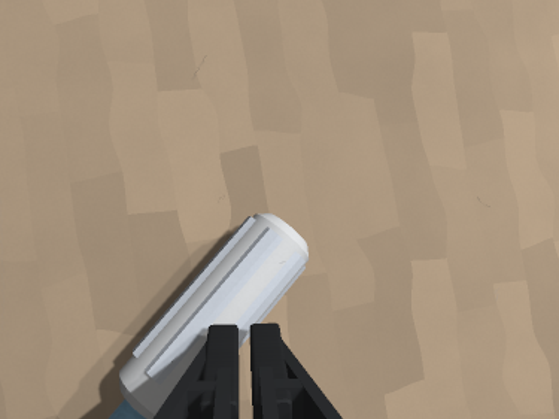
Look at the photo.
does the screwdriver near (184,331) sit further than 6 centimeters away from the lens yes
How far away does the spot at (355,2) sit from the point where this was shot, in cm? 17 centimeters
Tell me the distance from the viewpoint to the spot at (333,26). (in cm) 17 centimeters
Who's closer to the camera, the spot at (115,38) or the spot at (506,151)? the spot at (115,38)
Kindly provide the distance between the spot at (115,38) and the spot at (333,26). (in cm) 8 centimeters
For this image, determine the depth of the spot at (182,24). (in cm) 16 centimeters
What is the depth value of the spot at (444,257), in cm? 18 centimeters
